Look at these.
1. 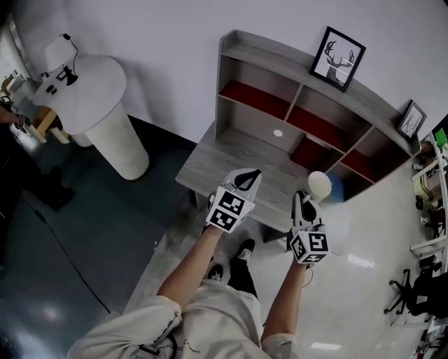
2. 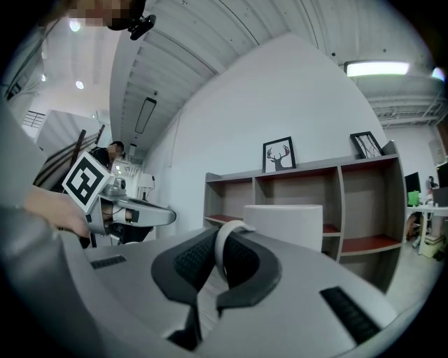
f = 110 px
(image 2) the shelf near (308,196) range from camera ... 37.6 cm
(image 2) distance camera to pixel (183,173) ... 112.7 cm
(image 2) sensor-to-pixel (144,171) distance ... 326.0 cm
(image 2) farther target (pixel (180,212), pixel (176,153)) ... pixel (176,153)
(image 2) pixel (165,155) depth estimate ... 178.3 cm
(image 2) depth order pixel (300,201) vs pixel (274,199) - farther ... pixel (274,199)
